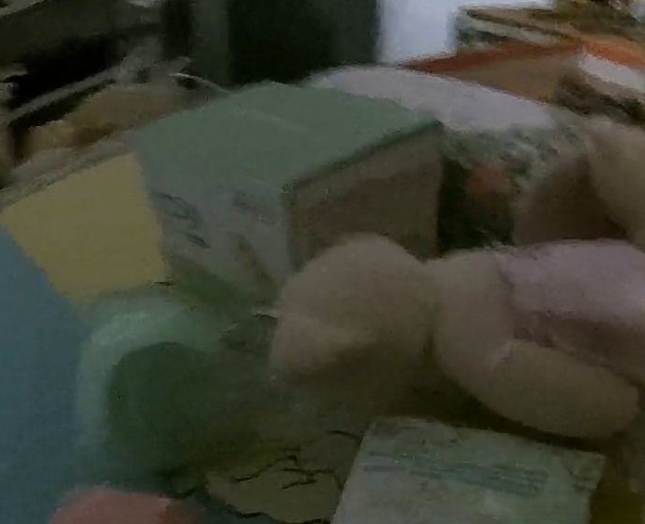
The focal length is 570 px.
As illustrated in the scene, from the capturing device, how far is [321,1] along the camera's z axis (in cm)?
197.9

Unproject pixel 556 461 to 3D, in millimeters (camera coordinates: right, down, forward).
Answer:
(47, 39, 103)

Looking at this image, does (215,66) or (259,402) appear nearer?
(259,402)

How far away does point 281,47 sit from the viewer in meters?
1.963

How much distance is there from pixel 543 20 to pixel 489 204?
123.3 cm

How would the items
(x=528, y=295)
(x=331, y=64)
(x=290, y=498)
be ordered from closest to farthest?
(x=528, y=295) < (x=290, y=498) < (x=331, y=64)

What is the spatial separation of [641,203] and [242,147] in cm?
13.0

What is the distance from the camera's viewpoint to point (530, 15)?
124.3 cm

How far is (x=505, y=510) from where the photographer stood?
0.320 feet

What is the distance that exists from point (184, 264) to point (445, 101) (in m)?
0.122

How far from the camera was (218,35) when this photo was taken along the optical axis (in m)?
1.841

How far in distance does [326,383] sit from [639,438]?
0.242 feet

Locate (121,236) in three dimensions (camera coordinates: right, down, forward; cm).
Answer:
(-10.0, -1.7, 27.3)

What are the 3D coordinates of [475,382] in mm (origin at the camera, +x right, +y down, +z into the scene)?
(33, 26, 118)

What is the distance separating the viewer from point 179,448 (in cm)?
14.8

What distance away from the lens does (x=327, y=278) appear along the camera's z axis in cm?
13.2

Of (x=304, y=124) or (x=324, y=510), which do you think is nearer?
(x=324, y=510)

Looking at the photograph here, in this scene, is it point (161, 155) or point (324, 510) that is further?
point (161, 155)

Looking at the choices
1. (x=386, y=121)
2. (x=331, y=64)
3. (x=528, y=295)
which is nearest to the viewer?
(x=528, y=295)

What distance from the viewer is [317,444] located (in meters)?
0.155

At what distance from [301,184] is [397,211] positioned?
37mm

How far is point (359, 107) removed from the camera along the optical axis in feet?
0.631

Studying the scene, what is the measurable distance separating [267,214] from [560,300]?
85 mm
